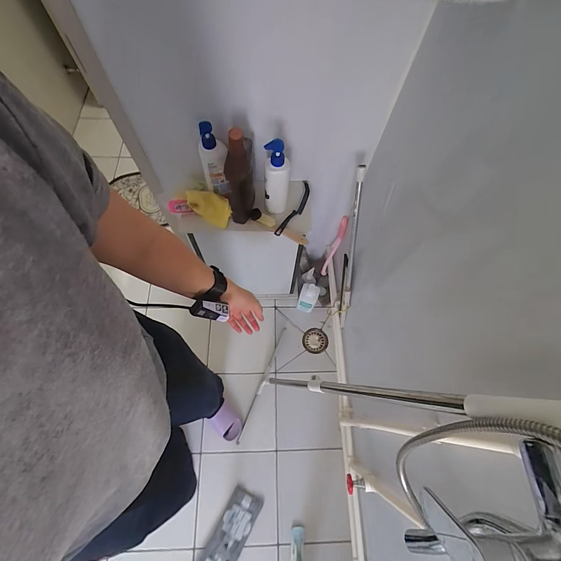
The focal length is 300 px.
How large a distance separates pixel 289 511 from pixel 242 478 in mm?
209

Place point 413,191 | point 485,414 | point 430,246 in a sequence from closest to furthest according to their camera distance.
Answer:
1. point 485,414
2. point 413,191
3. point 430,246

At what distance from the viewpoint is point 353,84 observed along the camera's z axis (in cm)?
56.0

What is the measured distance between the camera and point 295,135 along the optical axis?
2.584 ft

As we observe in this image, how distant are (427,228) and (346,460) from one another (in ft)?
2.819

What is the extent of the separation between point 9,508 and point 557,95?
102.9 cm

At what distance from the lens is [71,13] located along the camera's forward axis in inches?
22.27

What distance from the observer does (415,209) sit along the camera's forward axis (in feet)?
3.376

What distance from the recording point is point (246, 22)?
392 millimetres

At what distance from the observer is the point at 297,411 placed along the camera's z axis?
136.1cm

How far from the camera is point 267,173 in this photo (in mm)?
778

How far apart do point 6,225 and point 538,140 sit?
3.368ft

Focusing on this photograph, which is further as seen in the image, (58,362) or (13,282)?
(58,362)

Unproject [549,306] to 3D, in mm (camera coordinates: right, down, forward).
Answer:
(881, 86, 990)

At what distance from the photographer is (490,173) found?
84.9cm

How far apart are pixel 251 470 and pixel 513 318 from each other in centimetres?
113.6

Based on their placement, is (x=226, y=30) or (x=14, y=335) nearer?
(x=14, y=335)

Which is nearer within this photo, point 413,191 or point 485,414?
point 485,414

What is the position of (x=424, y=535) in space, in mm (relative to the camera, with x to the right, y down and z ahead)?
(174, 306, 363)

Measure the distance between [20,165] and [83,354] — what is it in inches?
4.86

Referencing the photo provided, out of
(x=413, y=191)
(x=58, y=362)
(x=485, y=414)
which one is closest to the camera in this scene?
(x=58, y=362)

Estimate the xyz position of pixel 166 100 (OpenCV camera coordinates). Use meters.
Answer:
(-0.269, -0.425, 0.714)

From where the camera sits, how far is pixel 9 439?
0.570ft
